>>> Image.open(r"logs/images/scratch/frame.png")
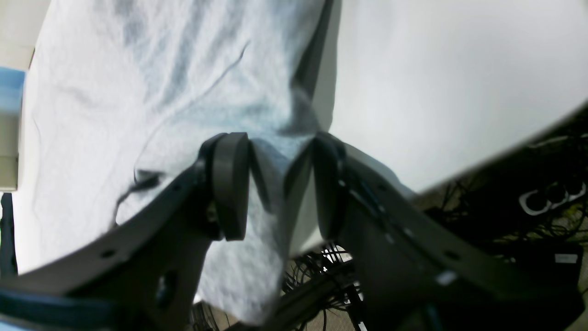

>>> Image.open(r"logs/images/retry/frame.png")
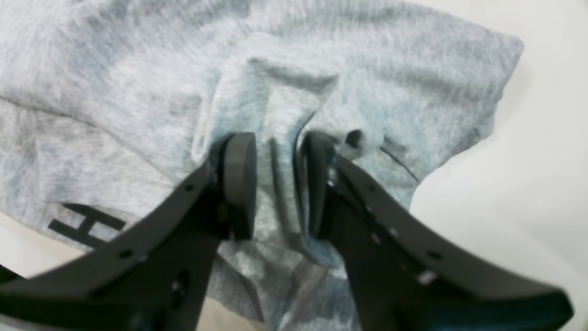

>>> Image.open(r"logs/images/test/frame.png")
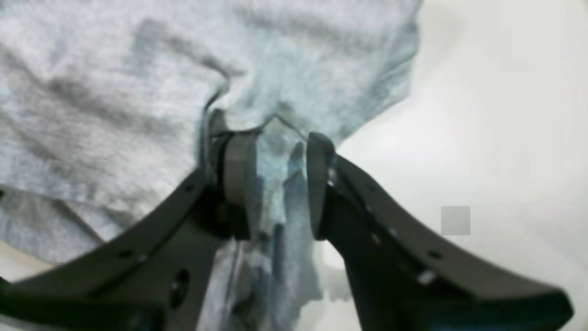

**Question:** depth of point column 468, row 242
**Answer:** 16.8 centimetres

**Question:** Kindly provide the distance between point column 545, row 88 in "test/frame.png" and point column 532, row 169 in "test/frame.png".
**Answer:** 5.3 centimetres

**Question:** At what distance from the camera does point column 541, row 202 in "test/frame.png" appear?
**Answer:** 17.1 centimetres

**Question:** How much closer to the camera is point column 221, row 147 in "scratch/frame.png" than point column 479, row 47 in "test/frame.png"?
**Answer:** 6.0 centimetres

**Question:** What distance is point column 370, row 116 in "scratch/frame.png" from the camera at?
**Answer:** 11.4 centimetres

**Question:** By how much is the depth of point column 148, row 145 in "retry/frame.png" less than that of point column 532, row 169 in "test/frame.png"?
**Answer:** 5.3 centimetres

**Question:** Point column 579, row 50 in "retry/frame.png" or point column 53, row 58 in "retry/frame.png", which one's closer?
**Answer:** point column 53, row 58 in "retry/frame.png"

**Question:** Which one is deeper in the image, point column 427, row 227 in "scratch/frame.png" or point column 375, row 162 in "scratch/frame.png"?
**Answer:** point column 375, row 162 in "scratch/frame.png"

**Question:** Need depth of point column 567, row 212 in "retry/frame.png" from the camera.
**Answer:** 19.0 centimetres

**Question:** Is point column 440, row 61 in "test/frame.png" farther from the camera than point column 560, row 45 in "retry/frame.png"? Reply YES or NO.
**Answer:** NO

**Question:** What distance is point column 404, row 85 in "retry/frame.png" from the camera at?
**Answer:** 13.2 centimetres

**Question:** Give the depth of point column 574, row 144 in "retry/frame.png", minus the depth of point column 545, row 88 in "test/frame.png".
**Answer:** 2.5 centimetres

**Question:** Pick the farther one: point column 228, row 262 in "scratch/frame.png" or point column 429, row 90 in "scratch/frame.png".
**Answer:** point column 228, row 262 in "scratch/frame.png"

